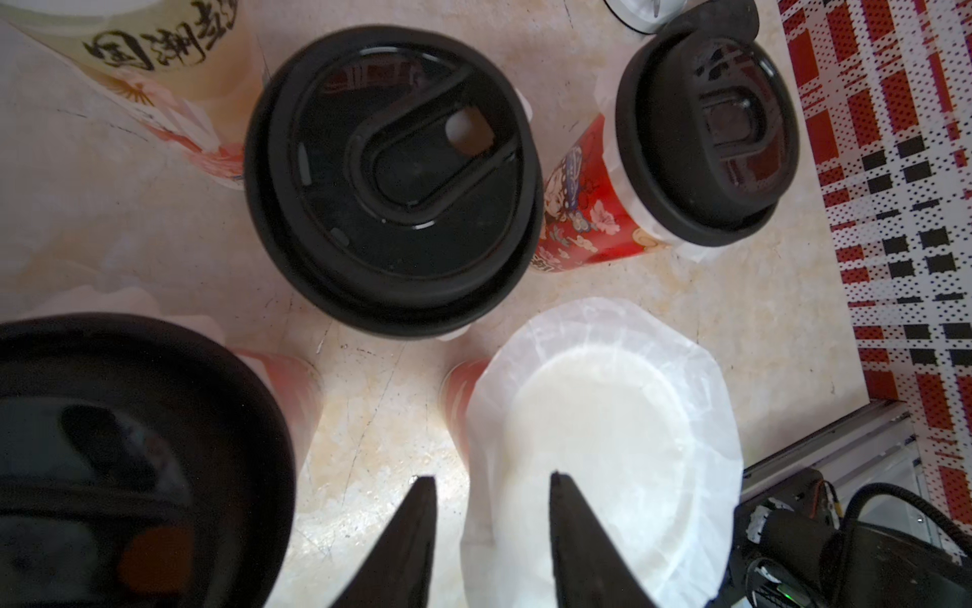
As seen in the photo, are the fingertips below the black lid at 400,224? yes
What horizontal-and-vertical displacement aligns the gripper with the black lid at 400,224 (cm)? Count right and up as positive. [-2.4, +6.4]
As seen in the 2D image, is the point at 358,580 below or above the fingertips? below
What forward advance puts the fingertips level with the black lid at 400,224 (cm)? 2.8
